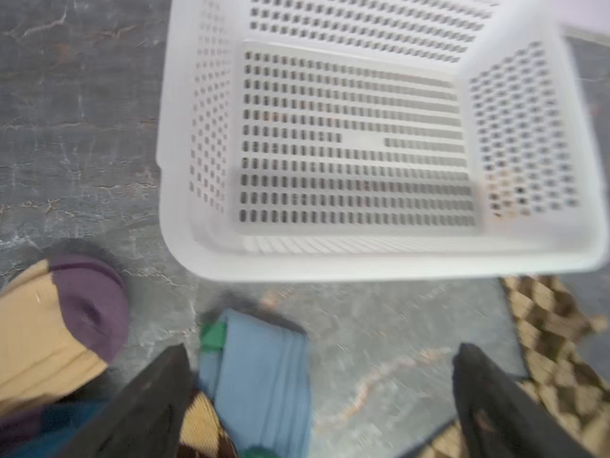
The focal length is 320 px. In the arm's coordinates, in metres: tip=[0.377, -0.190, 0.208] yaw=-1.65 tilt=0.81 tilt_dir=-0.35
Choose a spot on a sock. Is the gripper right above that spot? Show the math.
Sock: pixel (43, 338)
Where the gripper would land: (253, 318)
Offset right in the picture ≈ -0.142 m
Offset up in the picture ≈ -0.009 m
Picture right, in the arm's axes = (cos(yaw), sin(yaw)) = (cos(-1.65), sin(-1.65)) = (-0.079, -0.997)
Picture up, in the arm's axes = (-sin(yaw), cos(yaw)) = (0.997, -0.079)
Move = offset right · picture right + offset up · picture up = -0.142 · (-0.079, -0.997) + (-0.009) · (0.997, -0.079) = (0.002, 0.142) m
Target = tip + move = (0.377, -0.190) + (0.002, 0.142) = (0.379, -0.048) m
Distance to move = √(0.002² + 0.142²) = 0.142 m
Lined up (within 0.02 m)? 0.142 ≥ 0.02, so no
